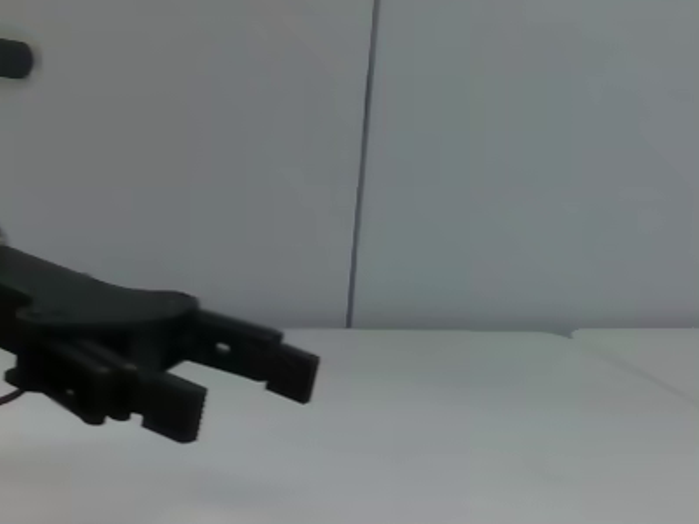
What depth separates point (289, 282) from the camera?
89.8 cm

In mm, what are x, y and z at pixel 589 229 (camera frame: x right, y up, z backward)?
(220, 30, -967)

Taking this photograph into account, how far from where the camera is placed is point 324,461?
1.980ft

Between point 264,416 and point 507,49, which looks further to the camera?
point 507,49

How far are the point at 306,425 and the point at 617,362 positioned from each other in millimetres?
334

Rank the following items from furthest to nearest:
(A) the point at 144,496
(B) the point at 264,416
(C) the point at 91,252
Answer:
1. (C) the point at 91,252
2. (B) the point at 264,416
3. (A) the point at 144,496

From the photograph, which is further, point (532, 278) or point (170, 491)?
point (532, 278)

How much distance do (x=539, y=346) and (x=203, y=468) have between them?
0.42m

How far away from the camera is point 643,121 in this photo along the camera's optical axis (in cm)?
95.2

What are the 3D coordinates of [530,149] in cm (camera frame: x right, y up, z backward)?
(15.9, 9.9, -92.7)

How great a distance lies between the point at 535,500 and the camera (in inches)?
22.57

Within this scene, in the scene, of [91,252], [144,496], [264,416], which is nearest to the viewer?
[144,496]

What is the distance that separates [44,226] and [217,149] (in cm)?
14.7

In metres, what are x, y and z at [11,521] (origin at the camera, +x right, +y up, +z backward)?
(-0.157, -0.121, -0.497)

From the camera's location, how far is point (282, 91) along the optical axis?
0.85 metres

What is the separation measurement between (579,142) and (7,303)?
644 millimetres

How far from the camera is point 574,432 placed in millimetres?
695

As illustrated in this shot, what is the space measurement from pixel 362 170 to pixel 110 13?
23.5cm

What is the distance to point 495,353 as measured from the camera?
2.897ft

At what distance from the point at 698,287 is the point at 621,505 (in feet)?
1.61

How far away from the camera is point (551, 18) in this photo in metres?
0.90

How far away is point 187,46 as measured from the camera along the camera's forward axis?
0.82 meters

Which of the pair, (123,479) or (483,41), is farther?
(483,41)
